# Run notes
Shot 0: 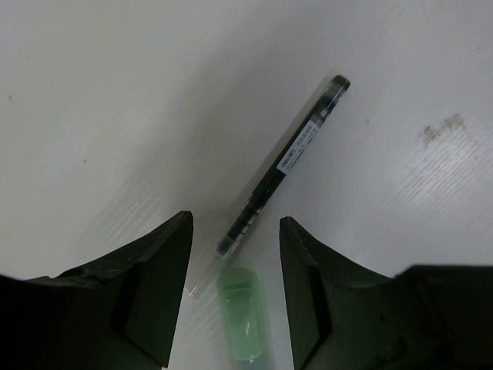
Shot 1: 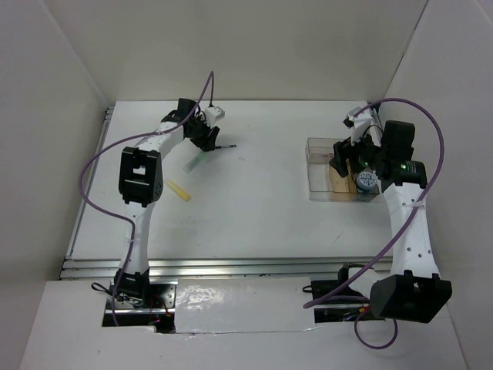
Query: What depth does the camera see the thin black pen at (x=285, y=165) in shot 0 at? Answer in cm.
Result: 16.3
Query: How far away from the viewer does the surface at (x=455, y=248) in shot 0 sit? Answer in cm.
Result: 17.5
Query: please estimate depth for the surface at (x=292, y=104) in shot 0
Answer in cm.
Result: 16.2
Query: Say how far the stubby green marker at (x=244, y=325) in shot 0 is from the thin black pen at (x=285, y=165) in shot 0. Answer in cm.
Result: 9.5
